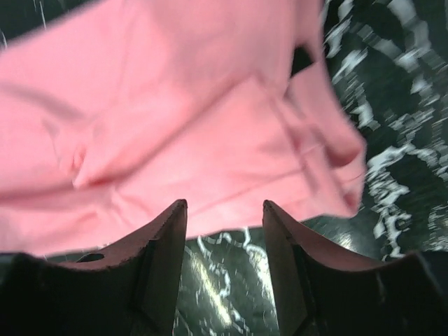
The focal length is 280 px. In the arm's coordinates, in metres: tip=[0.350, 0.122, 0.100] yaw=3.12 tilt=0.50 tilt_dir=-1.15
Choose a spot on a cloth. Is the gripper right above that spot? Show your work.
Cloth: at (141, 104)
Spot straight below the gripper: (246, 156)
Offset right in the image ≈ -0.089 m
Offset up in the image ≈ 0.036 m
Image right, in the arm's axes = (cos(yaw), sin(yaw)) = (cos(3.12), sin(3.12)) = (-1.000, 0.022)
Image up, in the arm's axes = (-sin(yaw), cos(yaw)) = (-0.022, -1.000)
Move = offset right × image right + offset up × image up = -0.089 × (-1.000, 0.022) + 0.036 × (-0.022, -1.000) = (0.088, -0.038) m
Target = tip + move = (0.350, 0.122) + (0.088, -0.038) = (0.438, 0.084) m
Length of the move = √(0.088² + (-0.038)²) = 0.096 m
Lined up (within 0.02 m)? 0.096 ≥ 0.02, so no
